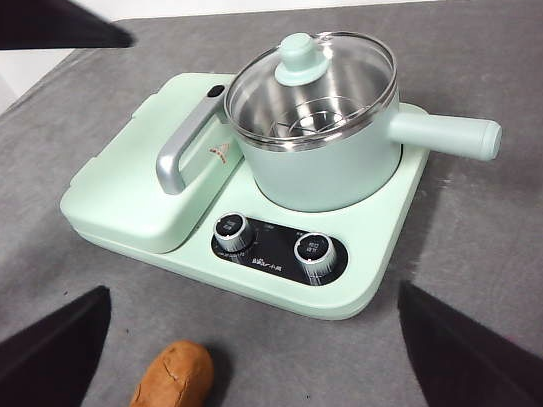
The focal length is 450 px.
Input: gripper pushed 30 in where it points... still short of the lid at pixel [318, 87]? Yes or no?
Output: No.
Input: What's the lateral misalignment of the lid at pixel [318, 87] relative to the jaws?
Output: Taken left-right from the claw, the lid at pixel [318, 87] is located 2.2 in to the right.
